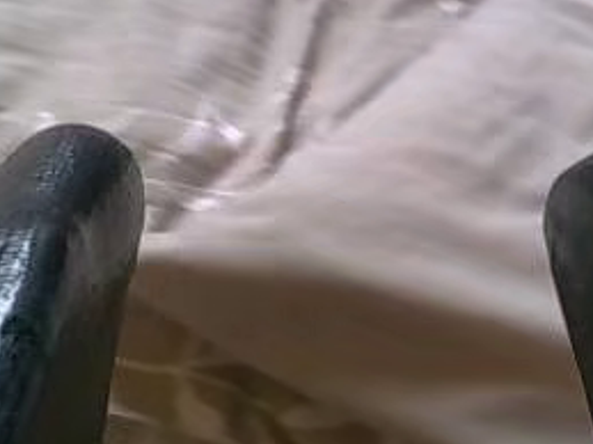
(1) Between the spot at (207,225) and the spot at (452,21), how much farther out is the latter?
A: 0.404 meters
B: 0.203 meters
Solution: B
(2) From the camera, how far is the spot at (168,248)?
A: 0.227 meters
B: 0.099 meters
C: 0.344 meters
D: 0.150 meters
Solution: C
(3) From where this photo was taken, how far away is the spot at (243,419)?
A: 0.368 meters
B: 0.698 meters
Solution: A
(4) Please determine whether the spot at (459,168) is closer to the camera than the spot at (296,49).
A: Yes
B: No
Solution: A
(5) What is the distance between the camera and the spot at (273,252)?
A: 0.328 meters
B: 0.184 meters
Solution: A
